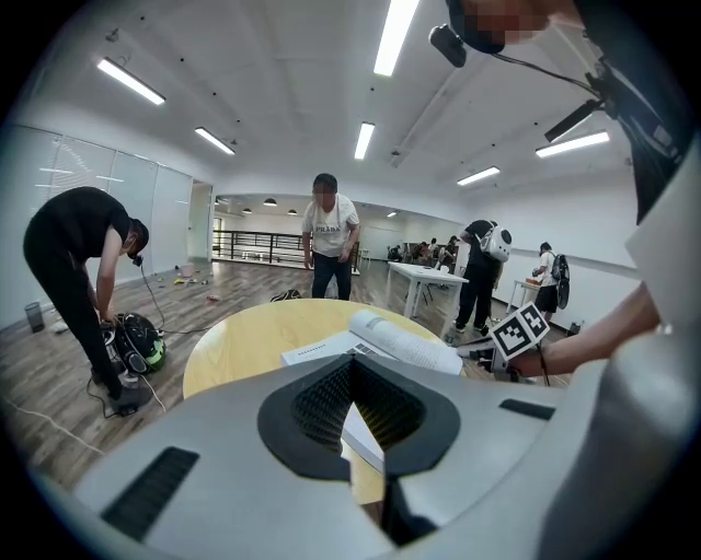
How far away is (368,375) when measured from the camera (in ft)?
0.284

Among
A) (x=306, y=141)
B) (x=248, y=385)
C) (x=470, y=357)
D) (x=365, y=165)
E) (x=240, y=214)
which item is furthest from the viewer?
(x=240, y=214)

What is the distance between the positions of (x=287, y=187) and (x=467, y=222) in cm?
539.9

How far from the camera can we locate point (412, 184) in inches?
158.71

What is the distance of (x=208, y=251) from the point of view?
3.719m

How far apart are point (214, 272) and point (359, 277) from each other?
133.86 inches

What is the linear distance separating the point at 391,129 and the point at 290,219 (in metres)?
3.649

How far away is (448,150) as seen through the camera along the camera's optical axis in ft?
9.251

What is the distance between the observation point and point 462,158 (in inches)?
114.54

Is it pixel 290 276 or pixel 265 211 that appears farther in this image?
pixel 265 211

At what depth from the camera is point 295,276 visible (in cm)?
358.0

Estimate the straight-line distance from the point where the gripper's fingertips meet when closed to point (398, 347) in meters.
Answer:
0.233

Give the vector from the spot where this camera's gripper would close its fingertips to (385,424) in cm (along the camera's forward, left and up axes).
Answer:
(-3.8, -1.1, -2.8)

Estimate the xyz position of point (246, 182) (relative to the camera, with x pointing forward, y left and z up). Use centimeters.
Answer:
(360.5, 274.8, 254.6)

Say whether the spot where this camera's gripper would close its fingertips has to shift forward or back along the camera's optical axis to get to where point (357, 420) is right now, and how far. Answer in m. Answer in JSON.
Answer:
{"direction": "forward", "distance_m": 0.053}

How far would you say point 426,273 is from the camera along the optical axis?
57.27 inches

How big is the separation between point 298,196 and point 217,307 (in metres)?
3.390

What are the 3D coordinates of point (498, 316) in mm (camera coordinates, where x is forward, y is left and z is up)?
(2517, -2893, -769)

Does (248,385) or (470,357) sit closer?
(248,385)

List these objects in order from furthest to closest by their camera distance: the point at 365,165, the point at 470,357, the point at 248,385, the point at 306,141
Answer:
the point at 365,165 → the point at 306,141 → the point at 470,357 → the point at 248,385

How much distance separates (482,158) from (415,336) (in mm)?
4710

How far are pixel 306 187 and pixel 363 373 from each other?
181.49 inches

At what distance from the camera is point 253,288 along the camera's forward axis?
249.9cm

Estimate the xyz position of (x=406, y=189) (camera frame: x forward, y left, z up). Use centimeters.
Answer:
(408.2, -155.6, 241.4)

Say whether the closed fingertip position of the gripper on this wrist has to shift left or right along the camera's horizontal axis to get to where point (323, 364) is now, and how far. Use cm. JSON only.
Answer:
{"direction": "left", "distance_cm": 2.4}

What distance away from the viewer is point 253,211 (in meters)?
4.605
